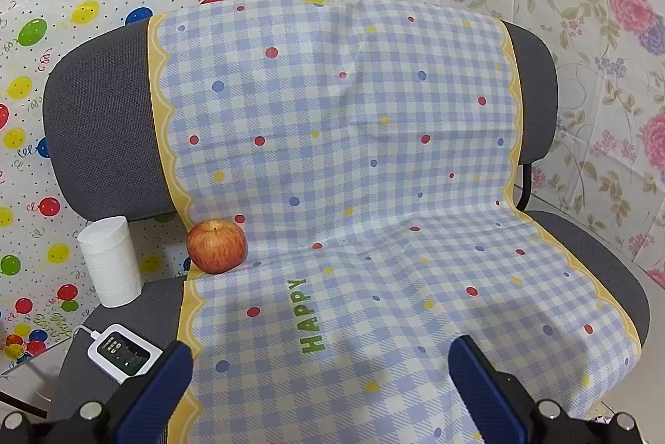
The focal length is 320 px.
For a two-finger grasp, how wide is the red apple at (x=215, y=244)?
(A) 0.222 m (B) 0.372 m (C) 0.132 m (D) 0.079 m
D
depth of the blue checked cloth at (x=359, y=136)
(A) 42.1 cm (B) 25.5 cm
A
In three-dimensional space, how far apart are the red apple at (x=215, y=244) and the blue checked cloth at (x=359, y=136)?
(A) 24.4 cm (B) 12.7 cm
A
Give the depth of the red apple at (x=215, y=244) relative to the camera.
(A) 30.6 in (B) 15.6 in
B
